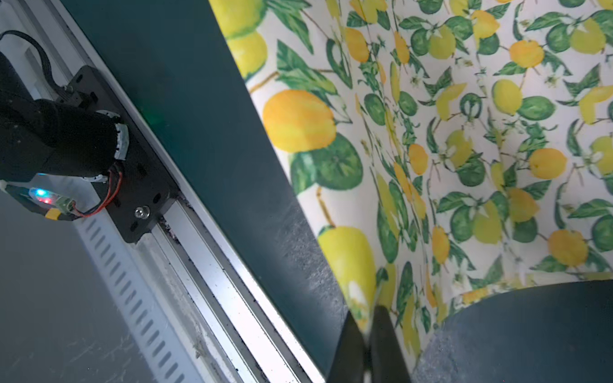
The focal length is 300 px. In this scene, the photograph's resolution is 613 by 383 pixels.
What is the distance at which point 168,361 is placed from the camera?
32.6 cm

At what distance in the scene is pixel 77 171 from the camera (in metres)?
0.324

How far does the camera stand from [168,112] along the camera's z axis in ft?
1.135

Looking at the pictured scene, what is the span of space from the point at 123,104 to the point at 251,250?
0.705ft

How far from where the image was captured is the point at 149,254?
13.52 inches

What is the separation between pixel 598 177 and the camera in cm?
16.9

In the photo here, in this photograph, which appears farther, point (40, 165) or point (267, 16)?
point (40, 165)

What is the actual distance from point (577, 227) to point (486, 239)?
5.9cm

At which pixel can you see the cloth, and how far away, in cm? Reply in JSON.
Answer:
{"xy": [529, 77], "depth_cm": 18.3}

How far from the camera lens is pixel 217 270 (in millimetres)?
308

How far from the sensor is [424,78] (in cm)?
20.9

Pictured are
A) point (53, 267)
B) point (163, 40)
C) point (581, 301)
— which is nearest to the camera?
point (581, 301)

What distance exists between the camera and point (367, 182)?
9.7 centimetres

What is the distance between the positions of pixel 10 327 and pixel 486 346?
0.490 m

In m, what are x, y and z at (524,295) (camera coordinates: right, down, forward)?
(0.152, 0.069, 0.198)

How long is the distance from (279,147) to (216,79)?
262 mm

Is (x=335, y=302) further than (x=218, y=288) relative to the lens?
No

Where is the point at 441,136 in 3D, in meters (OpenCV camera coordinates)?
(0.097, -0.037, 0.203)
